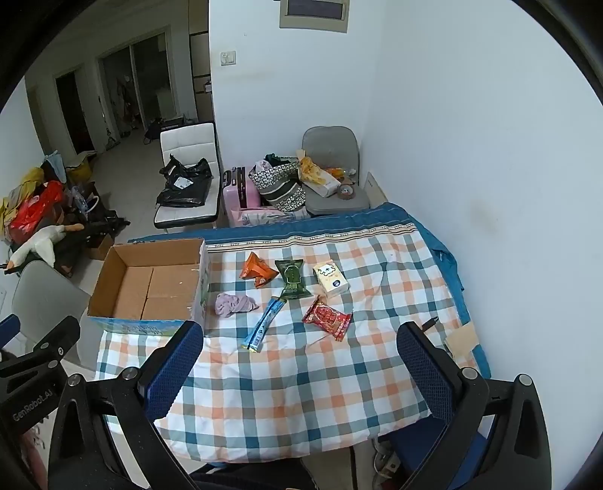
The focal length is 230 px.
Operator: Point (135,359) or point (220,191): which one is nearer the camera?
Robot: point (135,359)
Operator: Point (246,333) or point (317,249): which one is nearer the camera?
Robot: point (246,333)
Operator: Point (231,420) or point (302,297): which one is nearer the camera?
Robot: point (231,420)
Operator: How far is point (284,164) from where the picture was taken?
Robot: 135.5 centimetres
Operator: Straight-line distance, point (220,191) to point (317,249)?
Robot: 95.8 centimetres
